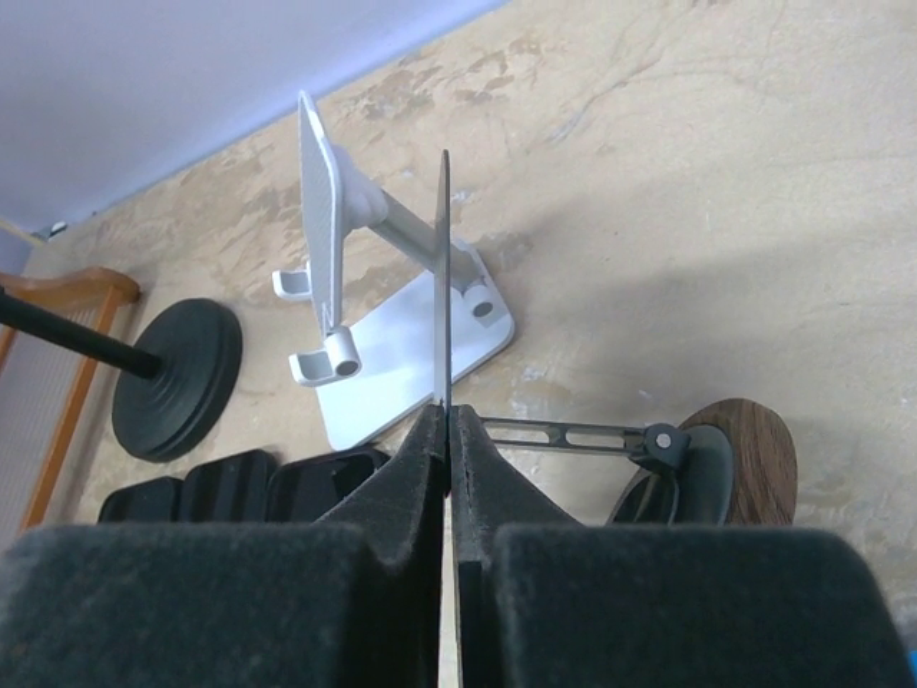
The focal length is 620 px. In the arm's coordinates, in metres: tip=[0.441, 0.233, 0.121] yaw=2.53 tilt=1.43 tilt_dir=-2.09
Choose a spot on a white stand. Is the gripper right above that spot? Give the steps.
White stand: pixel (374, 387)
Spot straight below the gripper: (610, 515)
Offset right in the image ≈ -0.107 m
Offset up in the image ≈ 0.076 m
Image right, in the arm's axes = (cos(yaw), sin(yaw)) = (cos(2.53), sin(2.53)) = (-0.819, 0.574)
Image up, in the arm's axes = (-sin(yaw), cos(yaw)) = (-0.574, -0.819)
Move = offset right × image right + offset up × image up = -0.107 × (-0.819, 0.574) + 0.076 × (-0.574, -0.819) = (0.044, -0.124) m
Goal = tip + move = (0.441, 0.233) + (0.044, -0.124) = (0.485, 0.109) m
Length of the move = √(0.044² + (-0.124)²) = 0.132 m
Lined up (within 0.02 m)? 0.132 ≥ 0.02, so no
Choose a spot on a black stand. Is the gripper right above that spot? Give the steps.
Black stand: pixel (179, 364)
Spot straight below the gripper: (610, 515)
Offset right in the image ≈ -0.253 m
Offset up in the image ≈ 0.123 m
Image right, in the arm's axes = (cos(yaw), sin(yaw)) = (cos(2.53), sin(2.53)) = (-0.819, 0.574)
Image up, in the arm's axes = (-sin(yaw), cos(yaw)) = (-0.574, -0.819)
Move = offset right × image right + offset up × image up = -0.253 × (-0.819, 0.574) + 0.123 × (-0.574, -0.819) = (0.137, -0.246) m
Goal = tip + move = (0.441, 0.233) + (0.137, -0.246) = (0.578, -0.013) m
Length of the move = √(0.137² + (-0.246)²) = 0.282 m
Lined up (within 0.02 m)? 0.282 ≥ 0.02, so no
